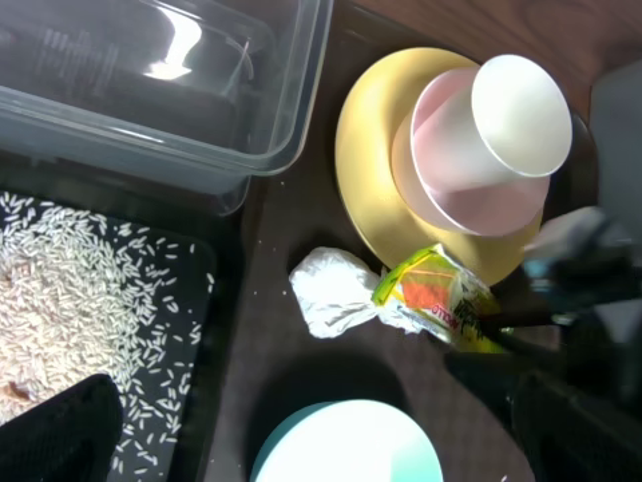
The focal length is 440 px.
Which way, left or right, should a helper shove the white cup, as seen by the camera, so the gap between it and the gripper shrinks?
left
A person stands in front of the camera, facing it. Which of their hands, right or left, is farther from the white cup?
right
